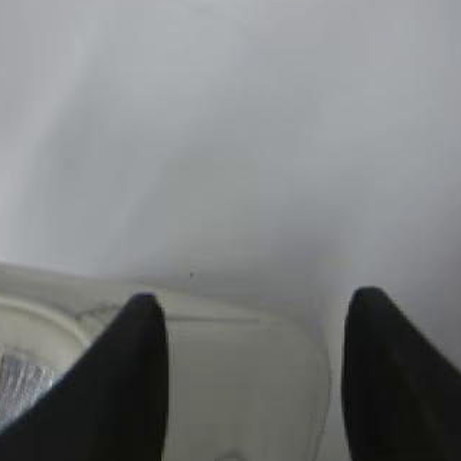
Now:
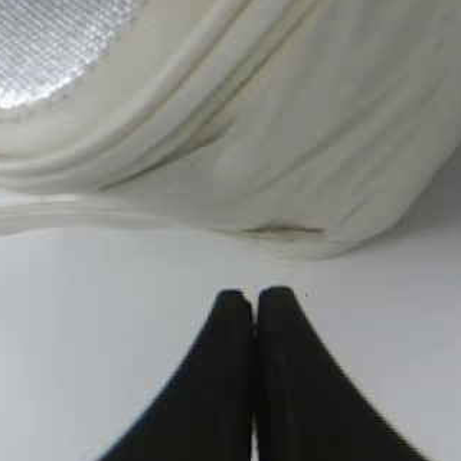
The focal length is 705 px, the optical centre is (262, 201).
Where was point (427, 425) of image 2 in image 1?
out of view
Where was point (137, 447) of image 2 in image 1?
on the gripper
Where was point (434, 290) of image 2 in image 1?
out of view
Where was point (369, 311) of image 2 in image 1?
out of view
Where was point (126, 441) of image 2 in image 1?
on the gripper
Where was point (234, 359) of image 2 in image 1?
on the gripper
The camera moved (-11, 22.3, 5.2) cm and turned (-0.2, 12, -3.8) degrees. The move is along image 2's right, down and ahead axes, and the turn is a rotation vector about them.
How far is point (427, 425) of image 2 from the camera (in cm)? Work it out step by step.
Match in image 1: out of view, so can't triangulate
Depth by eye ≈ 18.4 cm
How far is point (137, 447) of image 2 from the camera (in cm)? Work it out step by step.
Match in image 1: it moves with the camera, so can't triangulate
Depth by eye ≈ 7.5 cm
